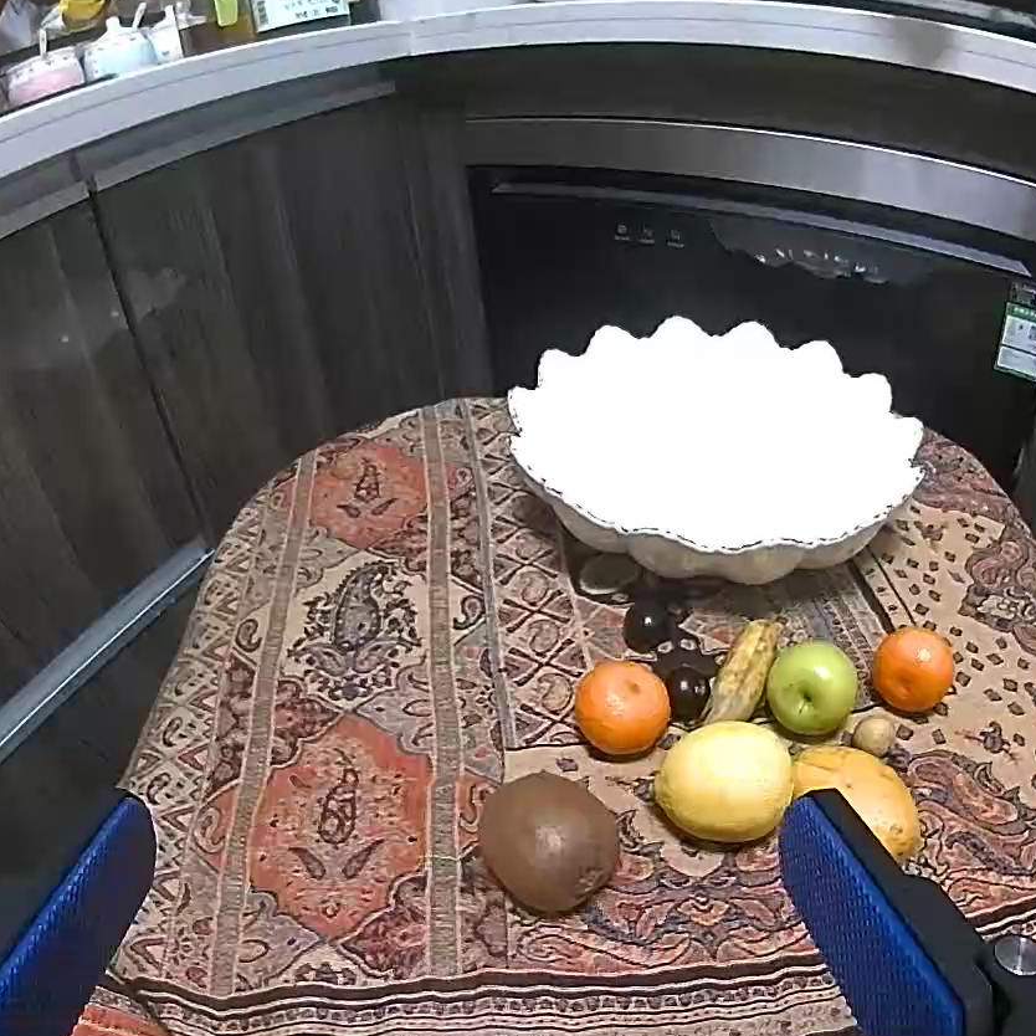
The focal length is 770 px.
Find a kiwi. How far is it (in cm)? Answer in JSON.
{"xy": [548, 840], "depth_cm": 29.7}
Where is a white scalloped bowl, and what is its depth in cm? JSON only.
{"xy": [755, 470], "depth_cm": 53.4}
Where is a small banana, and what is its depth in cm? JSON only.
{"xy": [740, 683], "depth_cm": 36.8}
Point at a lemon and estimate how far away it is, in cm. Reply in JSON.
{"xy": [727, 778], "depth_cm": 30.7}
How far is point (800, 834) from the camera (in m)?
0.105
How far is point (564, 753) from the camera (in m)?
0.383
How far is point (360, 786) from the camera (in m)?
0.380
